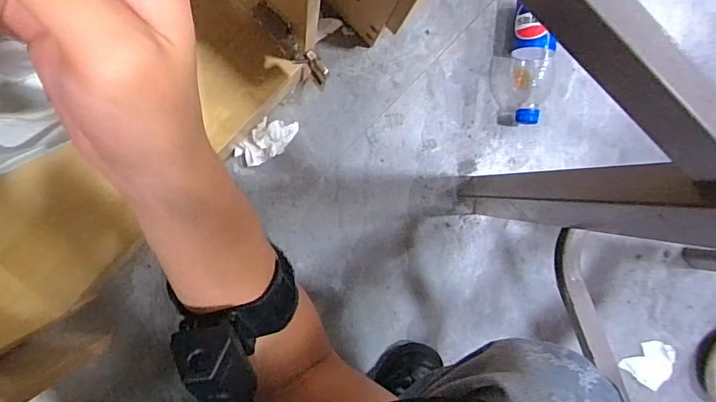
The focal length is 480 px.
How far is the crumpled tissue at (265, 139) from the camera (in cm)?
64.1
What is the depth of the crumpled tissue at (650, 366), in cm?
71.7
